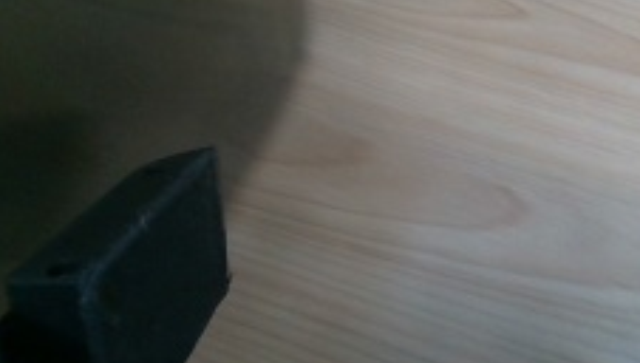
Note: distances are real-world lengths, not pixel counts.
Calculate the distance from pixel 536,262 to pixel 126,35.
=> 13.5 centimetres
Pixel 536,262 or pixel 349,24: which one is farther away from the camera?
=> pixel 349,24
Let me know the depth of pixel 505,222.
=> 14.2 centimetres
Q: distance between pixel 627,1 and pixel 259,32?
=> 11.1 centimetres
